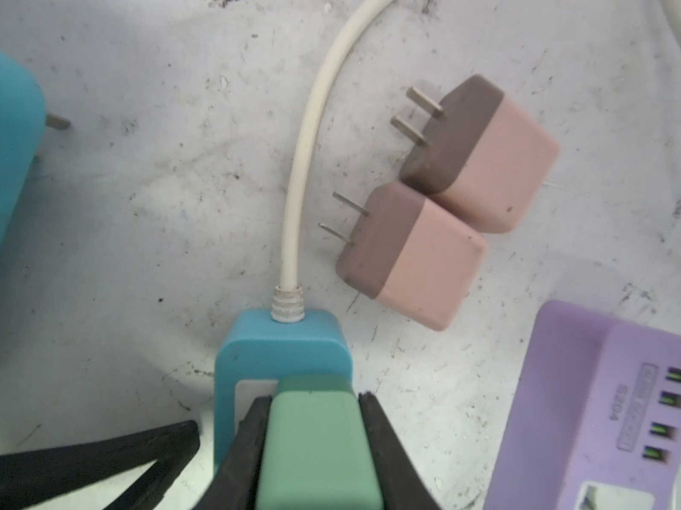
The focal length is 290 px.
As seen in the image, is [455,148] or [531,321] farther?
[531,321]

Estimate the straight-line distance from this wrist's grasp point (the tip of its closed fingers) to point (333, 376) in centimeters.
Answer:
1.3

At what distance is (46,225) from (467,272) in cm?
17.2

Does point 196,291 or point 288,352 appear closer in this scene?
point 288,352

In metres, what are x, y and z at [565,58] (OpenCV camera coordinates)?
(0.103, -0.086, 0.142)

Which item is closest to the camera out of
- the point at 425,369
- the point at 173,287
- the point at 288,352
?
the point at 288,352

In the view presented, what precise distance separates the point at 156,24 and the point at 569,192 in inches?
7.80

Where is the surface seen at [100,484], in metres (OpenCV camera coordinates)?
(-0.109, 0.098, 0.122)

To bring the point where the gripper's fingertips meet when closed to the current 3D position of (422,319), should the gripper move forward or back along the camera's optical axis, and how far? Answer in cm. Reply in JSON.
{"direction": "forward", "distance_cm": 2.0}

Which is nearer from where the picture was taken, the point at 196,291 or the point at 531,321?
the point at 196,291

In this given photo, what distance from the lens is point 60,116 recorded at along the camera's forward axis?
0.345 ft

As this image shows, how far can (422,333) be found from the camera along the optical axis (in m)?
0.142

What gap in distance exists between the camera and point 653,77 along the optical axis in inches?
5.92

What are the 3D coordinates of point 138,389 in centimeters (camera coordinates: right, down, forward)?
(-9.0, 5.6, 12.1)

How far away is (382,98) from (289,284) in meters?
0.087

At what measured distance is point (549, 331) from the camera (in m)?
0.144

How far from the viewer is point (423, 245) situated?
10.9 cm

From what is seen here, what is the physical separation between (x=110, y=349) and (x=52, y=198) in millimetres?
64

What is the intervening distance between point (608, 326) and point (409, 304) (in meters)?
0.081

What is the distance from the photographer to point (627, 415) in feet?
0.417

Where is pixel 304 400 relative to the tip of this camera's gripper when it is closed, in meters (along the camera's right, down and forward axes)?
(0.000, -0.009, -0.012)

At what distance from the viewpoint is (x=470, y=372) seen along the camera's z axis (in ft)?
0.487

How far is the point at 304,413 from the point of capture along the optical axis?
78 mm

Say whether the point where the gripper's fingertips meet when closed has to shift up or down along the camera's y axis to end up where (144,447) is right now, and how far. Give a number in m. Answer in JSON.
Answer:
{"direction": "down", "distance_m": 0.019}

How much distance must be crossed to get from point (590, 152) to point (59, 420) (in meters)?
0.270

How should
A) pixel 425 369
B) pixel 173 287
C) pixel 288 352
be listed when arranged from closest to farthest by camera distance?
pixel 288 352, pixel 173 287, pixel 425 369

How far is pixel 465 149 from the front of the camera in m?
0.108
